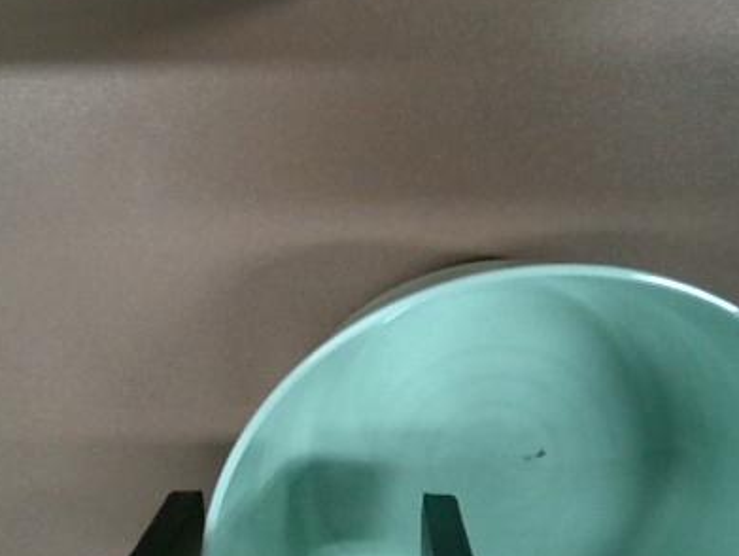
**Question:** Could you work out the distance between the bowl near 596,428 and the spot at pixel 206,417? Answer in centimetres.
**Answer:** 9.1 centimetres.

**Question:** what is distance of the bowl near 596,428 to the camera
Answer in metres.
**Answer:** 0.172 metres.

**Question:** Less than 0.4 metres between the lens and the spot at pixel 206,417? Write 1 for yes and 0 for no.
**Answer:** 1

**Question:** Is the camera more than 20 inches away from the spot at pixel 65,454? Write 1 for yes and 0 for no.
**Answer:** 0

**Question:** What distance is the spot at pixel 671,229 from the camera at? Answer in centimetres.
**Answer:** 16.0 centimetres.

